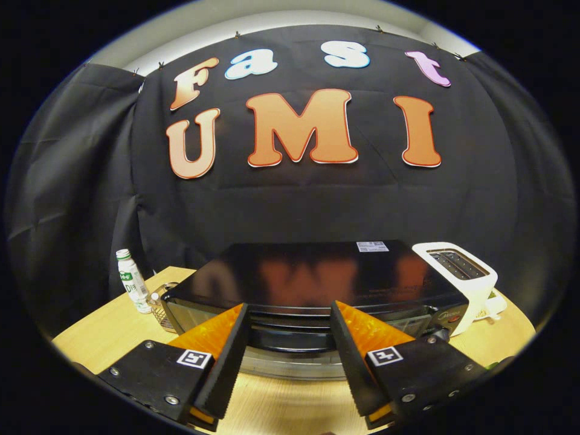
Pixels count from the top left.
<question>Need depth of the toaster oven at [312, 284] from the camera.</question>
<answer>Depth: 0.193 metres.</answer>
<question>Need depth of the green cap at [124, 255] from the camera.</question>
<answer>Depth: 0.309 metres.</answer>
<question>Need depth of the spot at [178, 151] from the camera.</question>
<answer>Depth: 0.652 metres.</answer>
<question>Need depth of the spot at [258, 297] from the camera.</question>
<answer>Depth: 0.173 metres.</answer>
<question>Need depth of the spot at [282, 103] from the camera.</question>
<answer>Depth: 0.541 metres.</answer>
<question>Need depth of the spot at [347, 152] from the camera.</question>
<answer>Depth: 0.540 metres.</answer>
